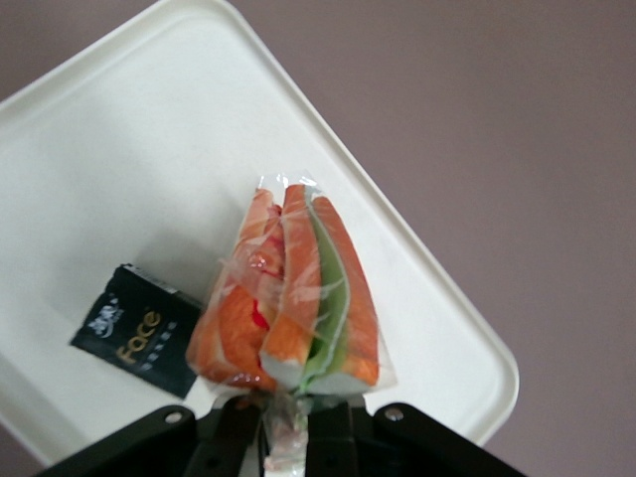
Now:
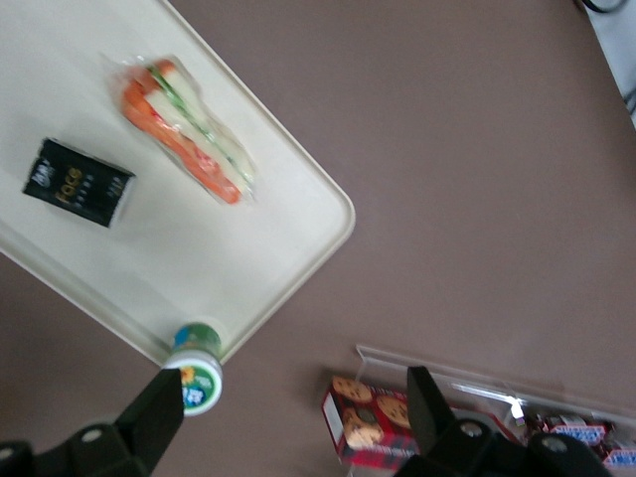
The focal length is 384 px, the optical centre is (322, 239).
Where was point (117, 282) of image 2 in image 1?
out of view
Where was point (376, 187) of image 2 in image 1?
[541, 342]
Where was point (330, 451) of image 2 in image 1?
out of view
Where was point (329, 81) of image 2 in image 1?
[487, 203]
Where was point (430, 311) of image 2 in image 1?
out of view
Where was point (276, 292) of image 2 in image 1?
out of view
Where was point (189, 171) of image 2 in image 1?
hidden
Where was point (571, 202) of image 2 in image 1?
out of view
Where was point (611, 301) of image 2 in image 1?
out of view
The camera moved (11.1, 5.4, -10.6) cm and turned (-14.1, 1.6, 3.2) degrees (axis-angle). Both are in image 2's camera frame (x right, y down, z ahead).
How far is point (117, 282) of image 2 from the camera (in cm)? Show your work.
Match in image 1: out of view, so can't triangulate
Depth by eye ≈ 38.2 cm
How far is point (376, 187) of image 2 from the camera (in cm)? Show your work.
Match in image 1: (541, 342)
Lens distortion: small
Corrected for the turn = (541, 342) rotated by (14.1, -1.6, -3.2) degrees = (523, 233)
Parallax in x = 523 - 376 = 147 px
Pixels from centre = 523 - 322 = 201 px
Depth = (focal length × move right - pixels from centre × move ahead) / parallax = (384 × 11.1 - 201 × (-10.6)) / 147 = (4262.4 - (-2130.6)) / 147 = 6393 / 147 = 43.5 cm
